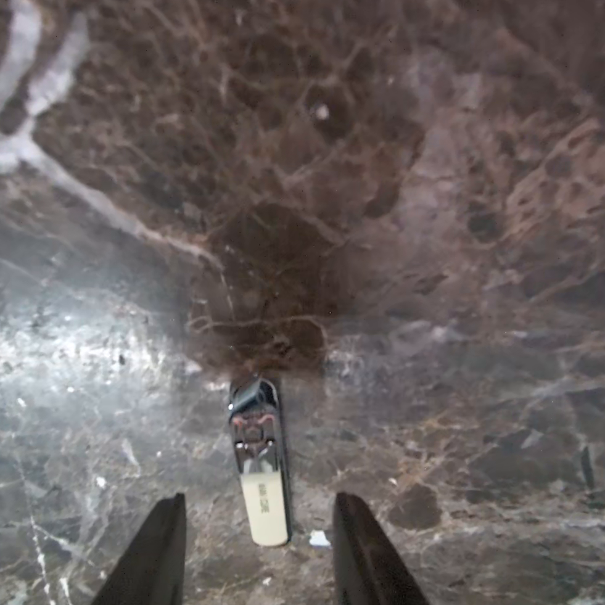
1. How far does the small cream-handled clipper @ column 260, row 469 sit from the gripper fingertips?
approximately 1.1 centimeters
